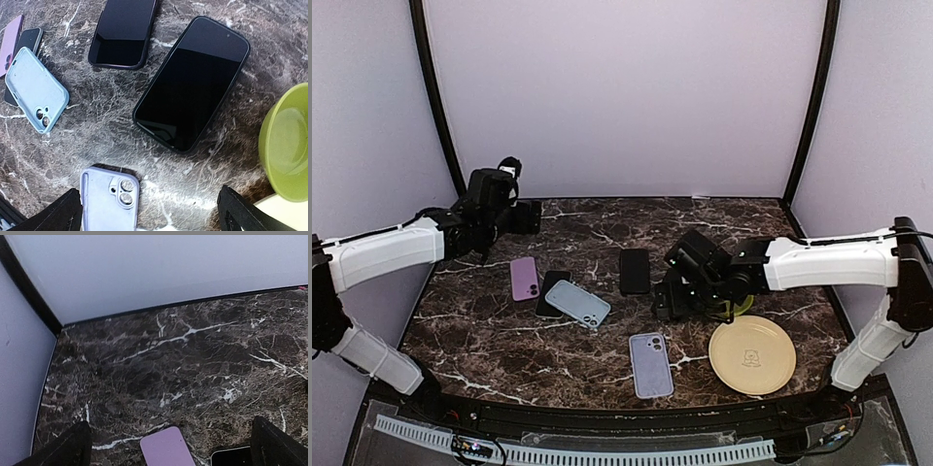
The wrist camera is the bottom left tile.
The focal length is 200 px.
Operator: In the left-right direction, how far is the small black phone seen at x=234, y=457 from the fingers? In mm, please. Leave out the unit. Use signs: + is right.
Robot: +98
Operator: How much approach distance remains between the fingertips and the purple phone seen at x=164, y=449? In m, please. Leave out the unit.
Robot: 0.106
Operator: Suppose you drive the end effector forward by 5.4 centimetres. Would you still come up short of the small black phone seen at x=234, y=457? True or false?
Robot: True.
